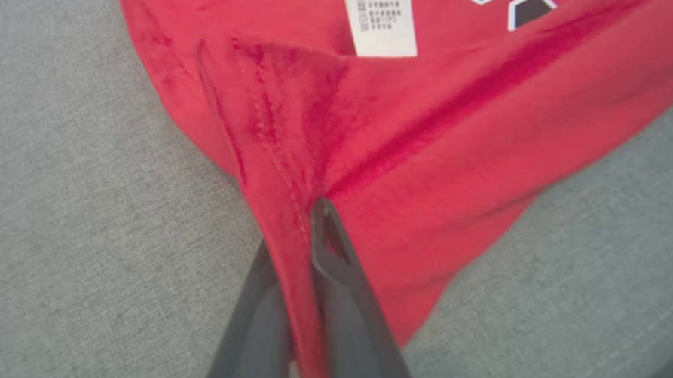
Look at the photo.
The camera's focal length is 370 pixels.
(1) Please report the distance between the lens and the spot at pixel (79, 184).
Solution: 145 mm
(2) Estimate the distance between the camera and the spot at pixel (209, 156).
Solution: 137 mm
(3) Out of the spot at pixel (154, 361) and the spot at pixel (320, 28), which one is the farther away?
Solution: the spot at pixel (320, 28)
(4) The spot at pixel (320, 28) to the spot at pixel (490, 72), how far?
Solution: 71 mm
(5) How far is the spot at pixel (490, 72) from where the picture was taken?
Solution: 142 mm
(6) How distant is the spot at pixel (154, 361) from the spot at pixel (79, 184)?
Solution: 78 mm
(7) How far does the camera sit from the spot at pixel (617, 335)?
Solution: 127 mm
